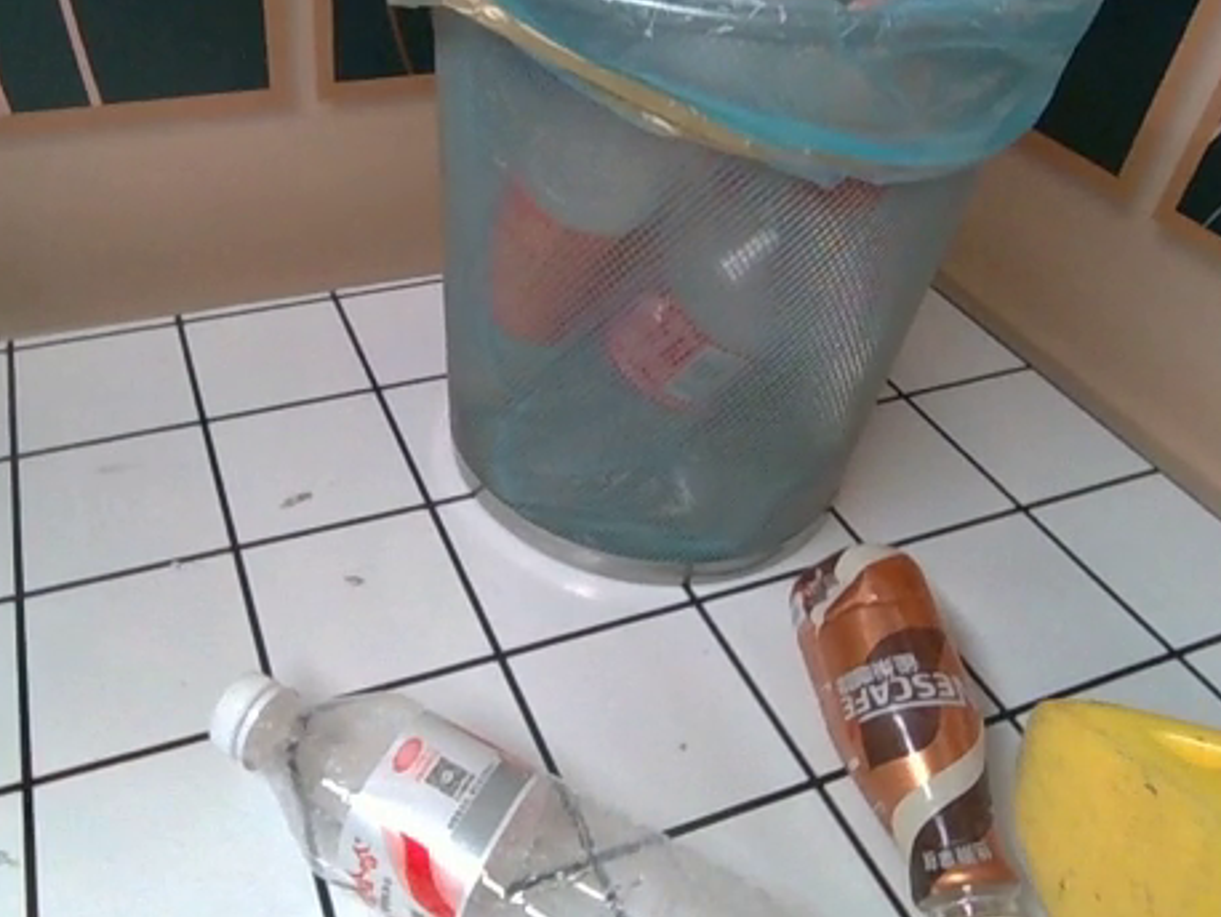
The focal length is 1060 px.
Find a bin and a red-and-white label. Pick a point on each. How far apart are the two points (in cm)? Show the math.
Bin: at (705, 193), depth ≈ 36.1 cm
Red-and-white label: at (433, 809), depth ≈ 34.4 cm
Difference in the image plane ≈ 22.4 cm
Depth difference = 36.1 − 34.4 = 1.7 cm
Distance = √(difference in the image plane² + depth difference²) = √(22.4² + 1.7²) = 22.5 cm
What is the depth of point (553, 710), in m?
0.450
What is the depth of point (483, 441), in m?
0.520
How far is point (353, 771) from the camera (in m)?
0.356
